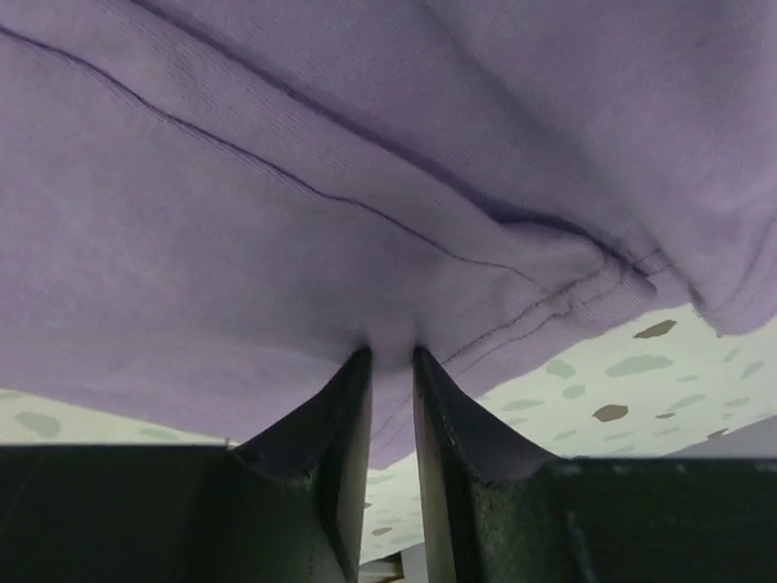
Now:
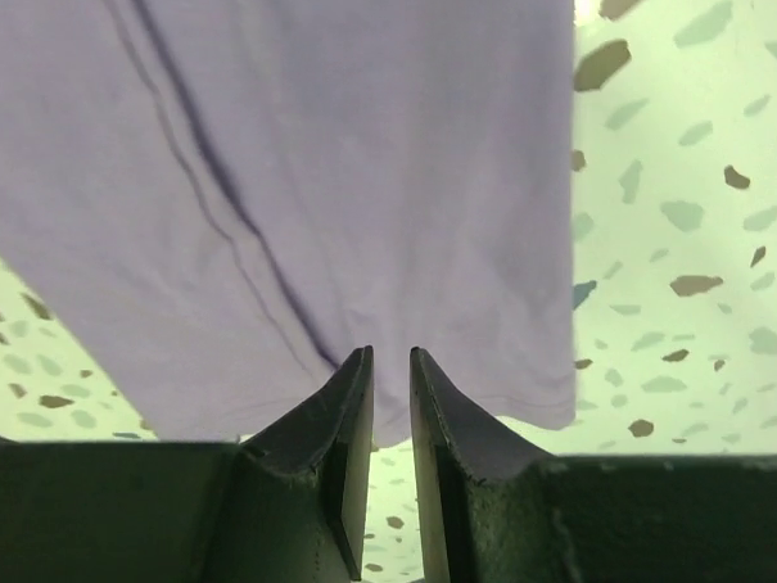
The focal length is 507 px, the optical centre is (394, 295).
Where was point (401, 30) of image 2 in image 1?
out of view
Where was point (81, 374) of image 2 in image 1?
out of view
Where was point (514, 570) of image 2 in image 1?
on the gripper
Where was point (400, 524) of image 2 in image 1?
hidden
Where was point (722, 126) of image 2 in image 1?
out of view
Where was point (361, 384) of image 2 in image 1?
on the gripper
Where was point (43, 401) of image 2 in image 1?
out of view
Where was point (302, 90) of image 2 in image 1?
out of view
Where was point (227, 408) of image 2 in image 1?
out of view
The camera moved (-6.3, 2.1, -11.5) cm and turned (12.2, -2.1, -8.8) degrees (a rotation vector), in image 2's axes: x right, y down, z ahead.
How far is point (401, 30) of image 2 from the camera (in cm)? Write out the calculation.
In image 1: out of view, so can't triangulate
Estimated depth ≈ 16.0 cm
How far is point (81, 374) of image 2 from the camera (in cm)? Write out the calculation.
In image 1: out of view, so can't triangulate
Estimated depth ≈ 27.7 cm
